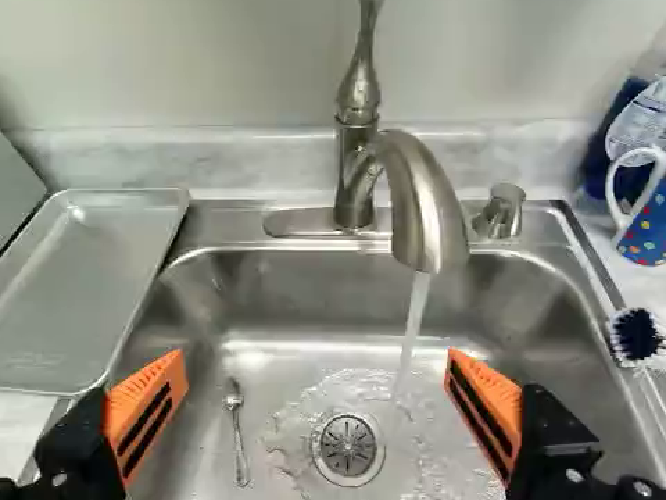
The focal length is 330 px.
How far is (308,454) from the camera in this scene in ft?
1.55

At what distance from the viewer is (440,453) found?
0.47 meters

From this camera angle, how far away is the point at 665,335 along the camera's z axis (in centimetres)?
34.0

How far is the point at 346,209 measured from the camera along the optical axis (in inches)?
17.37

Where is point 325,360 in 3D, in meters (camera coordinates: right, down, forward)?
(-0.013, 0.192, 0.555)

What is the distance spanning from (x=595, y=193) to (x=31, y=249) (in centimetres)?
80.1

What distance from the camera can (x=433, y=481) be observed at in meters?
0.44

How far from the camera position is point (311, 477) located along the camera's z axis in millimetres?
454

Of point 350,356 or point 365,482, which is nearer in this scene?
point 365,482

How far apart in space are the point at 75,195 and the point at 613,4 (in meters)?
0.76

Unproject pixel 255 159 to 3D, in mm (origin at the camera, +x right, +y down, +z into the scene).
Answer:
(-117, -136, 509)

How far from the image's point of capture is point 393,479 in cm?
44.9

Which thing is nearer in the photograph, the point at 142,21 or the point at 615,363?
the point at 615,363

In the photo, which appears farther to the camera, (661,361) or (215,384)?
(215,384)

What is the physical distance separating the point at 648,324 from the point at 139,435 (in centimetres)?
43.6

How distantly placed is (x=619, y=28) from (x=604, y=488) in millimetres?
503

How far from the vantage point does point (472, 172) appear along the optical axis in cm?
51.5
